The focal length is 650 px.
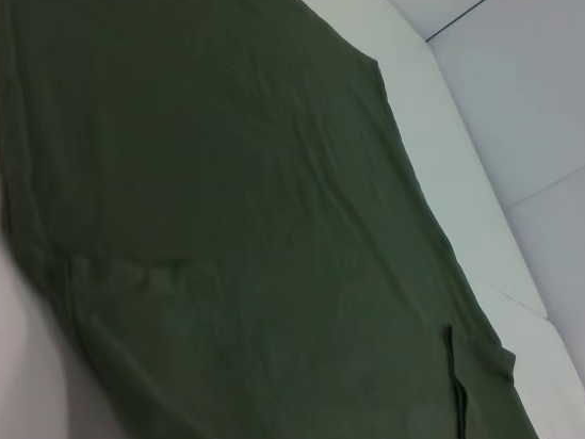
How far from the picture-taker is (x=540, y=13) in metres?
1.055

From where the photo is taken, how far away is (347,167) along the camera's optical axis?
578 mm

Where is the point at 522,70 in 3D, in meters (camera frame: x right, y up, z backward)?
(0.371, 0.239, -1.055)

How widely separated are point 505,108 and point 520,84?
42mm

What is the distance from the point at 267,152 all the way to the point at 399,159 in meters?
0.269

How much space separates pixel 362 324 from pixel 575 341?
564mm

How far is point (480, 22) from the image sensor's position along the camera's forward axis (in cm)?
112.4

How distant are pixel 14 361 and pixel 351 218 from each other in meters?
0.332

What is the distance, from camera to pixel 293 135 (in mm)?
520

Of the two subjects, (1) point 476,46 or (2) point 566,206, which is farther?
(1) point 476,46

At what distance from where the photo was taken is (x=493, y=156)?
1054mm

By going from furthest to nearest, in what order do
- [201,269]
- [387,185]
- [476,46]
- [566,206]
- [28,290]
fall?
[476,46]
[566,206]
[387,185]
[201,269]
[28,290]

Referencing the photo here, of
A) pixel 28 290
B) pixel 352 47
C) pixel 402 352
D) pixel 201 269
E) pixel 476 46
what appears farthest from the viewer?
pixel 476 46

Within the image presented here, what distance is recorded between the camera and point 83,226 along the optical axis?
28.1cm

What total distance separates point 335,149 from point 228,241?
9.09 inches

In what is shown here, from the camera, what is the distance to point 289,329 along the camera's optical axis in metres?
0.373

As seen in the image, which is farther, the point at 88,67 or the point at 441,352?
the point at 441,352

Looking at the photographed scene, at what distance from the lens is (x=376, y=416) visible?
40.6 centimetres

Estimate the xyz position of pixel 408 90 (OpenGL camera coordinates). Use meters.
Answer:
(0.162, 0.181, -0.914)

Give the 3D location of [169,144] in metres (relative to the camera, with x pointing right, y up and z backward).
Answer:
(-0.070, 0.043, -0.375)

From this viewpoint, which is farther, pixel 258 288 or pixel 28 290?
pixel 258 288

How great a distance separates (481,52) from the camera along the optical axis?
1.112 m

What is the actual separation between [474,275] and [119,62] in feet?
1.593
